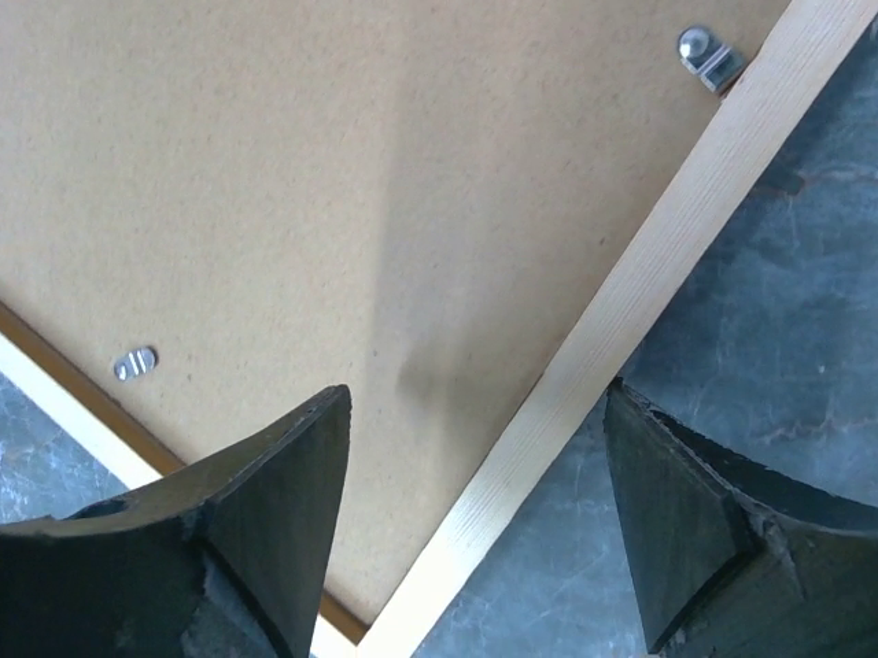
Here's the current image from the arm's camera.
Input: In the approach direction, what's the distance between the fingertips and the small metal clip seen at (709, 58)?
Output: The approach-axis offset between the TCP and the small metal clip seen at (709, 58) is 49 mm.
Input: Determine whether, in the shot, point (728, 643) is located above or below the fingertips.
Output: In the shot, point (728, 643) is below the fingertips.
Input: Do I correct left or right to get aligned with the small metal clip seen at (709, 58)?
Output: The small metal clip seen at (709, 58) is positioned to the gripper's right.
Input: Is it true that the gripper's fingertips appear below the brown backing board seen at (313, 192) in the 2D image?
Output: Yep.
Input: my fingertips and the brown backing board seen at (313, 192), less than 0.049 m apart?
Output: Nope.
